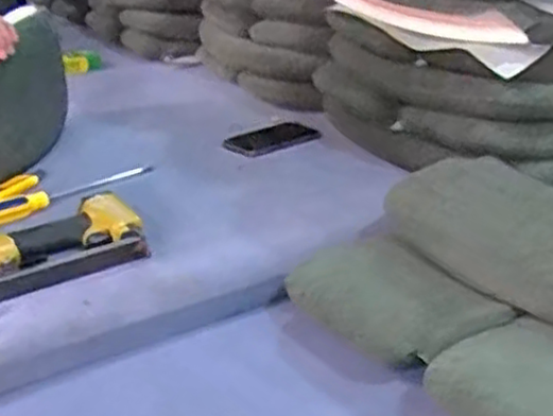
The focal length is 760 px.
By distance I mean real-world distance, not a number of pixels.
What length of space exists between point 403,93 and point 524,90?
211 mm

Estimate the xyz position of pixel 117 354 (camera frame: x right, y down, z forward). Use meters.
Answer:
(-0.160, 0.148, 0.769)

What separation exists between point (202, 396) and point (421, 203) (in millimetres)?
324

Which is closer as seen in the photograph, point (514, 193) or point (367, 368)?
point (367, 368)

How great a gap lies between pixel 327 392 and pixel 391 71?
58.0 cm

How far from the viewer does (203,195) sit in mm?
1061

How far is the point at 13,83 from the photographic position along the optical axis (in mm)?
1056

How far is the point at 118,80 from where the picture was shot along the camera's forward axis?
5.308ft

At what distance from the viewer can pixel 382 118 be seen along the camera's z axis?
3.932ft

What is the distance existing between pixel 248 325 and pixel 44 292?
0.221 metres

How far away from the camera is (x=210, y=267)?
88.3 cm

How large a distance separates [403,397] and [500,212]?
0.756 feet

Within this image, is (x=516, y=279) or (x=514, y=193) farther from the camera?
(x=514, y=193)

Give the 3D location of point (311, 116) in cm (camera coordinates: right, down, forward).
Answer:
(6.3, -16.6, 137.7)

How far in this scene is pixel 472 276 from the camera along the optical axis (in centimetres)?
76.0

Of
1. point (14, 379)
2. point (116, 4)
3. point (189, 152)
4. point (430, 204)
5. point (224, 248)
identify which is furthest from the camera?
point (116, 4)

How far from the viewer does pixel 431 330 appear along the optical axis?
0.730 meters

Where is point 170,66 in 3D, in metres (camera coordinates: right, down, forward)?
(-0.235, -0.314, 1.703)

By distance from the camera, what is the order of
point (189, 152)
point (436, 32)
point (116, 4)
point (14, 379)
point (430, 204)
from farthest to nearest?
1. point (116, 4)
2. point (189, 152)
3. point (436, 32)
4. point (430, 204)
5. point (14, 379)

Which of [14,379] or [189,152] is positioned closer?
[14,379]

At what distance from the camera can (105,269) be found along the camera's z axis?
856 millimetres

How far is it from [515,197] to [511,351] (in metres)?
0.238

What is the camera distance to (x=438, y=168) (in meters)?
0.941
